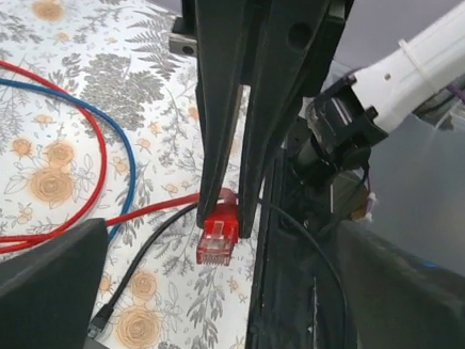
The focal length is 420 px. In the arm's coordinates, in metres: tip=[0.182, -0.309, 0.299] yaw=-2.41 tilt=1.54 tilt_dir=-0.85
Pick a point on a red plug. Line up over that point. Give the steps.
Red plug: at (218, 241)
Going straight down, the gripper lands at: (217, 235)
Offset right in the picture ~ -0.001 m
Offset up in the picture ~ -0.004 m
Picture right, in the arm's axes = (cos(yaw), sin(yaw)) = (cos(-2.41), sin(-2.41)) = (-0.744, -0.668)
Picture up, in the arm's axes = (-sin(yaw), cos(yaw)) = (0.668, -0.744)
Move = offset right * picture right + offset up * picture up = -0.001 * (-0.744, -0.668) + (-0.004) * (0.668, -0.744) = (-0.002, 0.004) m
New position = tip + move = (0.182, -0.309) + (-0.002, 0.004) = (0.180, -0.305) m
Length of the move = sqrt((-0.002)**2 + 0.004**2) = 0.004 m
Lined up before moving (within 0.02 m)? 0.004 < 0.02, so yes
